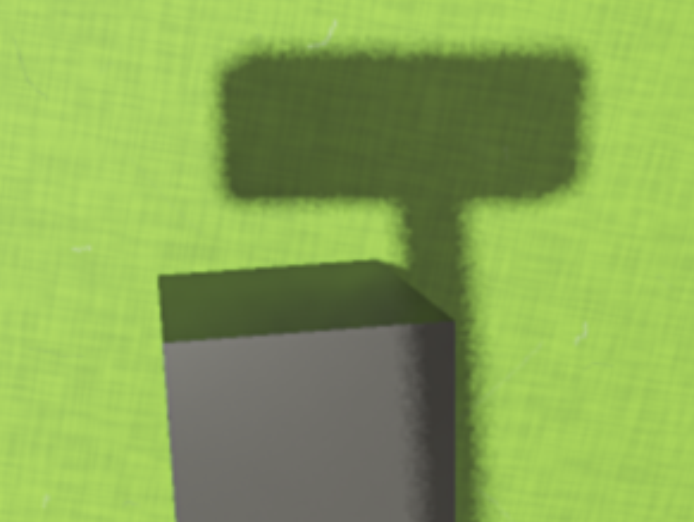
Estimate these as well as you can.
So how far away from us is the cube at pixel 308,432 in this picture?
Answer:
About 15.5 cm.
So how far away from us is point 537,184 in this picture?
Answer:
About 21.0 cm.
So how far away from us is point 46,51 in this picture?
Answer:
About 17.7 cm.
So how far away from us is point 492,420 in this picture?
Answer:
About 22.1 cm.
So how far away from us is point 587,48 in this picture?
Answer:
About 20.6 cm.
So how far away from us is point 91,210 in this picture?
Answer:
About 18.7 cm.
